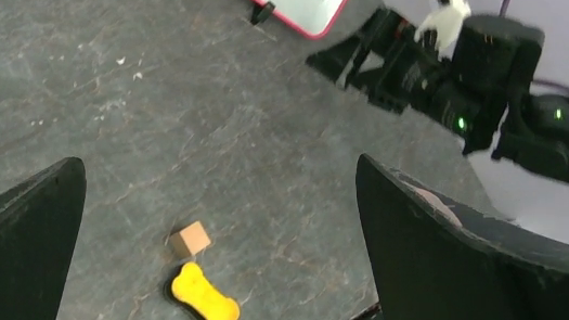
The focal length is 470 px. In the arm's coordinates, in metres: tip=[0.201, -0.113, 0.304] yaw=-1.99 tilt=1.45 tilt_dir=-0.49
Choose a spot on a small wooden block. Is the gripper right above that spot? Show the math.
Small wooden block: at (189, 241)
Spot straight below the gripper: (30, 298)
Gap right in the image: about 0.128 m
Gap up in the image: about 0.057 m
Image right, in the arm's axes = (cos(yaw), sin(yaw)) = (cos(-1.99), sin(-1.99)) = (-0.407, -0.913)
Image up, in the arm's axes = (-sin(yaw), cos(yaw)) = (0.913, -0.407)
Move = gap right * image right + gap up * image up = 0.128 * (-0.407, -0.913) + 0.057 * (0.913, -0.407) = (0.000, -0.140) m
Goal = tip + move = (0.201, -0.113) + (0.000, -0.140) = (0.201, -0.253) m
Length of the move = sqrt(0.000^2 + (-0.140)^2) = 0.140 m
Lined up (within 0.02 m)? 0.140 >= 0.02, so no
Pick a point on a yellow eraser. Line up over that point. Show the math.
Yellow eraser: at (195, 292)
Spot straight below the gripper: (30, 298)
Gap right in the image: about 0.138 m
Gap up in the image: about 0.014 m
Image right, in the arm's axes = (cos(yaw), sin(yaw)) = (cos(-1.99), sin(-1.99)) = (-0.407, -0.913)
Image up, in the arm's axes = (-sin(yaw), cos(yaw)) = (0.913, -0.407)
Move = gap right * image right + gap up * image up = 0.138 * (-0.407, -0.913) + 0.014 * (0.913, -0.407) = (-0.043, -0.132) m
Goal = tip + move = (0.201, -0.113) + (-0.043, -0.132) = (0.158, -0.245) m
Length of the move = sqrt((-0.043)^2 + (-0.132)^2) = 0.139 m
Lined up to begin with (within 0.02 m)? 0.139 >= 0.02, so no
